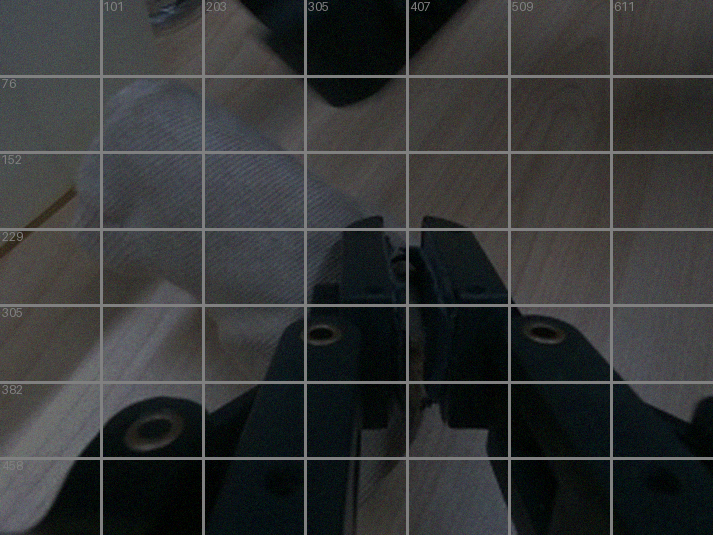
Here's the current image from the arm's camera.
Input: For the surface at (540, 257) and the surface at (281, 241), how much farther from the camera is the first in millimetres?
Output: About 60 millimetres
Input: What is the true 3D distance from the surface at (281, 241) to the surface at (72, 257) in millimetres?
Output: About 86 millimetres
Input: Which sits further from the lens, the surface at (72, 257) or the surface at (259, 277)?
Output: The surface at (72, 257)
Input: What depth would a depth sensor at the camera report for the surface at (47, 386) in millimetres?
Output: About 120 millimetres
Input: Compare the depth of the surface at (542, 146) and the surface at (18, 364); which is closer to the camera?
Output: The surface at (18, 364)
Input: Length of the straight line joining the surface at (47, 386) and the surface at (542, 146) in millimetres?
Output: About 170 millimetres
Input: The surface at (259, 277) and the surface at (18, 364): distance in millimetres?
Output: About 79 millimetres
